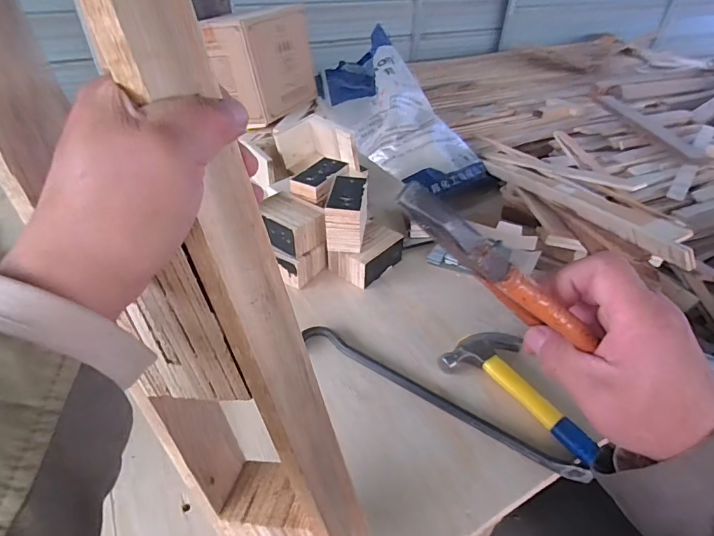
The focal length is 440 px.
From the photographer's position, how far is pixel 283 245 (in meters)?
0.768

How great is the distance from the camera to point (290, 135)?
1.120 metres

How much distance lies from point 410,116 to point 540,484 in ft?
4.660

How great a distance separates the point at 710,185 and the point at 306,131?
1.480m

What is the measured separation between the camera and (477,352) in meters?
0.663

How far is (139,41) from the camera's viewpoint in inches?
7.34

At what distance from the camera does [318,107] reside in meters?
1.811

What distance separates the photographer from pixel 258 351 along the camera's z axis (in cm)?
26.8

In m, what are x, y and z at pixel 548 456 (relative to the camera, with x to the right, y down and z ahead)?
(0.244, 0.240, 0.558)

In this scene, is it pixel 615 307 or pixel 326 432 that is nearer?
pixel 615 307

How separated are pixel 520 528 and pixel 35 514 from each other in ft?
3.918

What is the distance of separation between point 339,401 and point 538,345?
398 millimetres

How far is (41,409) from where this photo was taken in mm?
154

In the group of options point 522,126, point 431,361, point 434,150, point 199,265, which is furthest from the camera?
point 522,126

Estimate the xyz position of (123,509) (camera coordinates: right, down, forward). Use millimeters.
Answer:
(-280, 290, 524)

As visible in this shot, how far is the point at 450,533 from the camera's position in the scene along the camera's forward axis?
0.488m

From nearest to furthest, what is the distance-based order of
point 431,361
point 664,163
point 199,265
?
point 199,265 < point 431,361 < point 664,163

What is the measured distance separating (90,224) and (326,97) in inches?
72.31

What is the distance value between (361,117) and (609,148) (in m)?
1.098

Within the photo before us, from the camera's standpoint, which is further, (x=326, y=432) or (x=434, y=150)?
(x=434, y=150)

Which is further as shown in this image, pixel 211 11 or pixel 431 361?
pixel 211 11

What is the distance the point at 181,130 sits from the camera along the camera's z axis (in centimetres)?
18.3

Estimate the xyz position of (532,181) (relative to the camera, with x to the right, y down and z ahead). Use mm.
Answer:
(531, -263, 1324)
